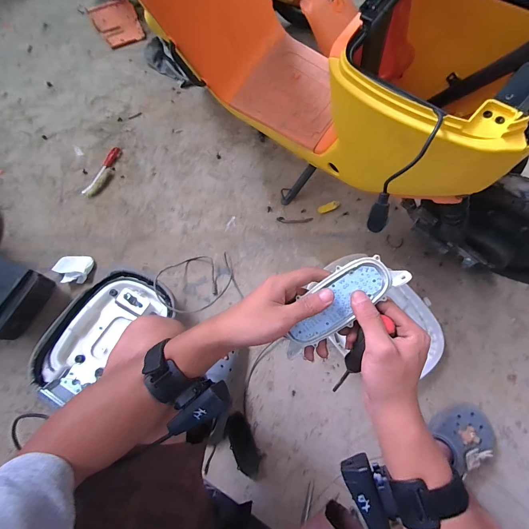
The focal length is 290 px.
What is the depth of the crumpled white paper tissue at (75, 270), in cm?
85.5
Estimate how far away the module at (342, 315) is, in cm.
30.9
